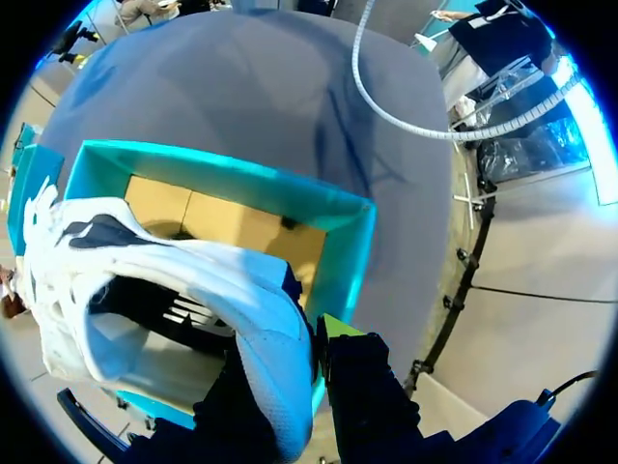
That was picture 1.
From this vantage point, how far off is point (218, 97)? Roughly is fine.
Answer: ~29 cm
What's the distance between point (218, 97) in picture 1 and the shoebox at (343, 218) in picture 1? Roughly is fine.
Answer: ~32 cm
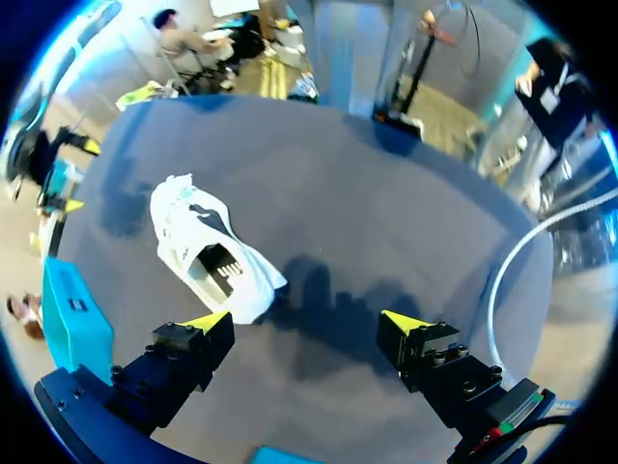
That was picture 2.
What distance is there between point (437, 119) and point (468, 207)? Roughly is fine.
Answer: ~158 cm
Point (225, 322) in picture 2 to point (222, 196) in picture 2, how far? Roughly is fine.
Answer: ~28 cm
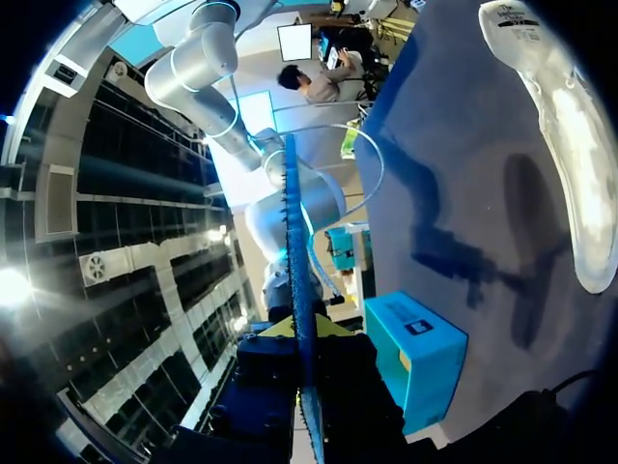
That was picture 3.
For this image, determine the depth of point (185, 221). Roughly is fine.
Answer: ~448 cm
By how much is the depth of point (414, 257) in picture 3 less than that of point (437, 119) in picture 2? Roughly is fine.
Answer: 74 cm
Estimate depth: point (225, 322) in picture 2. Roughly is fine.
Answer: ~9 cm
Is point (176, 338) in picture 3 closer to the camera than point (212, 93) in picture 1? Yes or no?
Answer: No
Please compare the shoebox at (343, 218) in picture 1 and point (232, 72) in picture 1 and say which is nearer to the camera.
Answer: The shoebox at (343, 218) in picture 1
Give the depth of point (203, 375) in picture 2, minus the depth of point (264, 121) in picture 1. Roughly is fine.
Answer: -23 cm
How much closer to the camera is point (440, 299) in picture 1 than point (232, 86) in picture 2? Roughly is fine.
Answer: 28 cm
